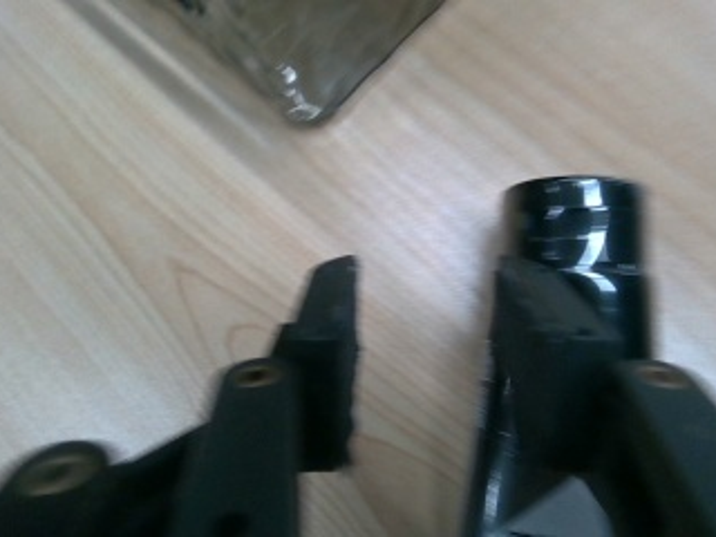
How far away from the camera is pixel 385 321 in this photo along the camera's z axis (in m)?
0.15

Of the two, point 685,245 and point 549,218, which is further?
point 685,245

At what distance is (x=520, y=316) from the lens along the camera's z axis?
0.08 meters

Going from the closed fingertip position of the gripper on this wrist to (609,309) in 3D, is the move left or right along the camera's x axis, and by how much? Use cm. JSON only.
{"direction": "right", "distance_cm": 4.4}

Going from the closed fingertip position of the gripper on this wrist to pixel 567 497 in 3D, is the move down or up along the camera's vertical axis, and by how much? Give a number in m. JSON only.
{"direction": "down", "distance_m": 0.035}

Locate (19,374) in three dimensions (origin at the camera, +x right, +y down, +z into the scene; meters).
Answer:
(-0.111, 0.035, 0.164)

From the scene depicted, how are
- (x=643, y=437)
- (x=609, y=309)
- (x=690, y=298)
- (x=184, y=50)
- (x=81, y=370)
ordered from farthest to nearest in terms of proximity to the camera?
(x=184, y=50) > (x=81, y=370) > (x=690, y=298) > (x=609, y=309) > (x=643, y=437)

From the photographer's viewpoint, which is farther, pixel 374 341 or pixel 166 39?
pixel 166 39

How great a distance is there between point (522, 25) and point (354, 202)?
0.286ft

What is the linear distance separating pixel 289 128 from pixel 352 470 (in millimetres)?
114

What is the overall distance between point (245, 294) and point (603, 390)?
11.5cm

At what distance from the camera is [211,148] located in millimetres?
173

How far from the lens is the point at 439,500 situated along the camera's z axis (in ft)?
0.45

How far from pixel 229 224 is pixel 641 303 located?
0.12 metres

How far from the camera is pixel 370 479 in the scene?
142 millimetres

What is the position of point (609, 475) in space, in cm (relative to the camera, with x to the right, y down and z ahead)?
(3.7, 3.0, 6.9)

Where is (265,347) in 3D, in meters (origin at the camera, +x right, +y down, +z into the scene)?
(-0.029, 0.025, 0.155)

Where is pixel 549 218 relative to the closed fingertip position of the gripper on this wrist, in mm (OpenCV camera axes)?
(32, -21, 7)

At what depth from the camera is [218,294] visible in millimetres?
161

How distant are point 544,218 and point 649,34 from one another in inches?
3.77

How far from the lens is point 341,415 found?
7.7cm

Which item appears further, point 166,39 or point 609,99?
point 166,39

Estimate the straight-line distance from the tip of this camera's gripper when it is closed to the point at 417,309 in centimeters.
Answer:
4.0

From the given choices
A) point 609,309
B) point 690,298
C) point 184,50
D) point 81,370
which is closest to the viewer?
point 609,309

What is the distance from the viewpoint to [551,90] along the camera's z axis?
6.33 inches

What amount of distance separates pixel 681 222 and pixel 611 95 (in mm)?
48

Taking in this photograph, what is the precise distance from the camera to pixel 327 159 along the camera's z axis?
16.6cm
